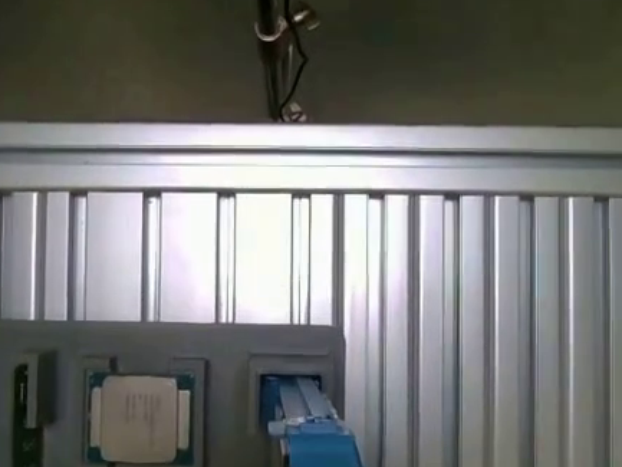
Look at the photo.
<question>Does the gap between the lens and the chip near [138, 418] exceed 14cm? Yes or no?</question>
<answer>Yes</answer>
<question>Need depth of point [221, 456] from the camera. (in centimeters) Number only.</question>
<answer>27.3</answer>
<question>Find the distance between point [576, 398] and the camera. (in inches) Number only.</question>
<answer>11.7</answer>
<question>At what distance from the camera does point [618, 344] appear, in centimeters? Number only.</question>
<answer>30.2</answer>
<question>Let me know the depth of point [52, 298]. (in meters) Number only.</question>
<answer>0.286</answer>
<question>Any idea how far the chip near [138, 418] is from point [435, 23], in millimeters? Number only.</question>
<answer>1110</answer>
